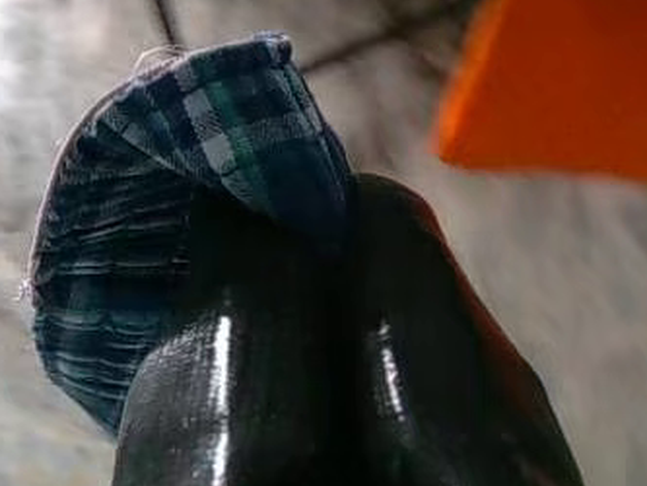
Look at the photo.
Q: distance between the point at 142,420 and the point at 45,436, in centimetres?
approximately 73.2 cm
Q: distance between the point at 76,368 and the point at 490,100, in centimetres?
approximately 63.1 cm
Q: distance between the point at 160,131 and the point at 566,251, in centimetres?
approximately 82.7 cm
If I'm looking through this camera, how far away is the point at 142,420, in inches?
approximately 2.4 in
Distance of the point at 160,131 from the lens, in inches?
approximately 2.8 in
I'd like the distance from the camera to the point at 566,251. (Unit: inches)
approximately 33.6 in
